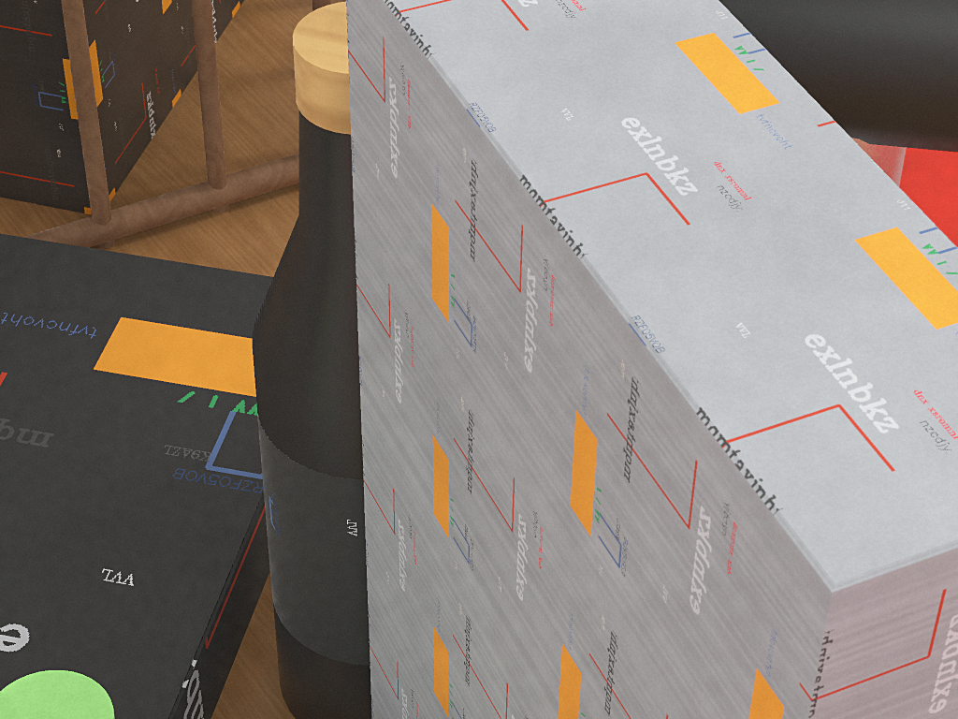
the surface at (172,462) distance from lens: 67 cm
the surface at (726,313) depth (from camera): 35 cm
the surface at (859,599) camera range: 31 cm
the surface at (386,151) ↔ the surface at (172,462) distance: 25 cm
shallower of the surface at (386,151) and the surface at (111,190): The surface at (386,151)
the surface at (367,663) z-depth: 60 cm
depth at the surface at (302,447): 55 cm
